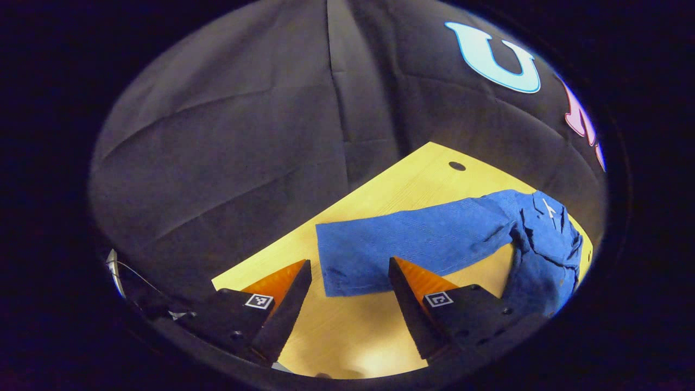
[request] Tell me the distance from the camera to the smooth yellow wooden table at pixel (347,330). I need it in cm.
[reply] The camera is 15.2cm from the smooth yellow wooden table at pixel (347,330).
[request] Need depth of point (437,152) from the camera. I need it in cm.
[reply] Roughly 50.0cm from the viewpoint.
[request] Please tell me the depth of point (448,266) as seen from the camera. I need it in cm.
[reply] Maybe 20.2cm.
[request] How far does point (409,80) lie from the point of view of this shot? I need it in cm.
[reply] About 42.9cm.
